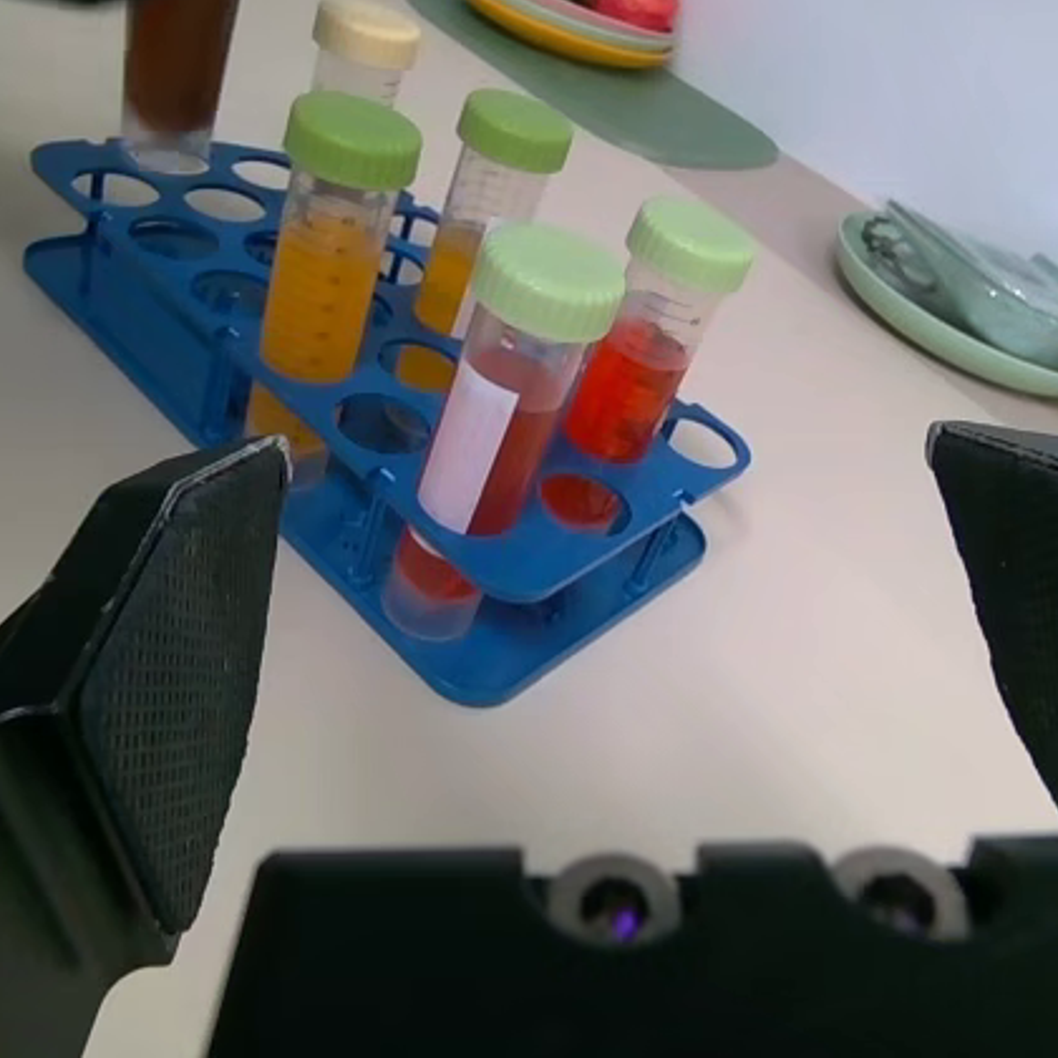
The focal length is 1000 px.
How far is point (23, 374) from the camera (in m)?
0.317
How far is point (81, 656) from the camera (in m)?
0.063
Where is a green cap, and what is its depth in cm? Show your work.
Position in the image: (545, 278)
Edges: (482, 254), (616, 312)
Apparent size = √((616 − 482)² + (312 − 254)²) = 146 px
Physical size ≈ 3.2 cm
Depth = focal length × physical size / apparent size = 1000 × 3.2 / 146 = 21.9 cm
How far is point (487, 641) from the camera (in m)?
0.286
